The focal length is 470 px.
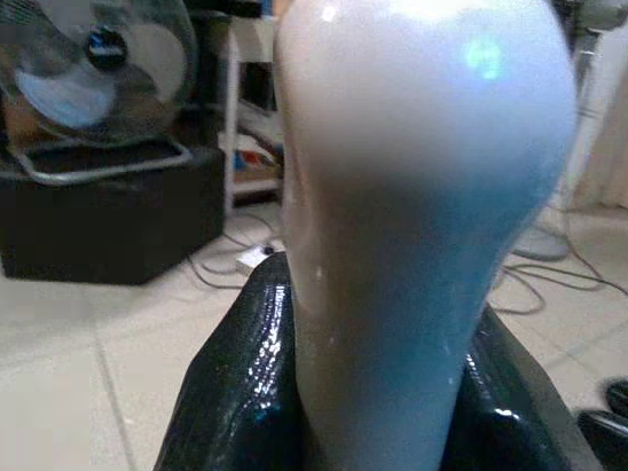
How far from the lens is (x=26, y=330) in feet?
3.26

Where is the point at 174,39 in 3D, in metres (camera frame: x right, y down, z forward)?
(-0.315, -0.442, 1.042)

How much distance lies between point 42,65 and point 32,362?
594 millimetres

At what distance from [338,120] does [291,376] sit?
36 mm

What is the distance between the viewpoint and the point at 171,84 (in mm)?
1082

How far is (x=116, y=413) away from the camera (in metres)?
0.86

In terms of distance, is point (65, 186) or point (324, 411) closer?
point (324, 411)

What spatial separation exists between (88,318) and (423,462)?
112.5cm

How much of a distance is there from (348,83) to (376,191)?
1.6cm

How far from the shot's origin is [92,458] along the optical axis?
2.604 feet

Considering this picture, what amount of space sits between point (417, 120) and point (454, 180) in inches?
0.40

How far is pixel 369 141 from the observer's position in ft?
0.21

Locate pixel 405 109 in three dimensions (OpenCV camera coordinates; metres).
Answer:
(0.012, -0.017, 0.064)

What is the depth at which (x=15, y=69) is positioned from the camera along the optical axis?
36.01 inches

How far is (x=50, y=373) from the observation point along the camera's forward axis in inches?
35.96

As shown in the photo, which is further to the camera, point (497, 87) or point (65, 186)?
point (65, 186)

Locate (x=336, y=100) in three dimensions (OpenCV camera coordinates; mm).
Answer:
(3, -19, 67)

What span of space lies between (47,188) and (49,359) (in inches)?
13.95

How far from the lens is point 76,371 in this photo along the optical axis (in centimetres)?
92.3

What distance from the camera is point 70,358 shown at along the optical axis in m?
0.95
